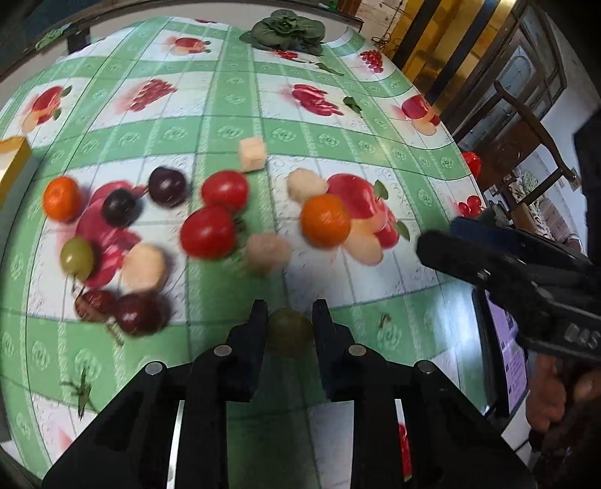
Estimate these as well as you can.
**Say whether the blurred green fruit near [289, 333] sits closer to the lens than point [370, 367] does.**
No

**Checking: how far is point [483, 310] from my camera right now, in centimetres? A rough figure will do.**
17

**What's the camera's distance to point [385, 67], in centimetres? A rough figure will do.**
34

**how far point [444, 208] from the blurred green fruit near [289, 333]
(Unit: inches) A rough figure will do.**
9

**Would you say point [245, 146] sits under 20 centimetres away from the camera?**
Yes

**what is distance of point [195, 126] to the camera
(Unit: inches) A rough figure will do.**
7

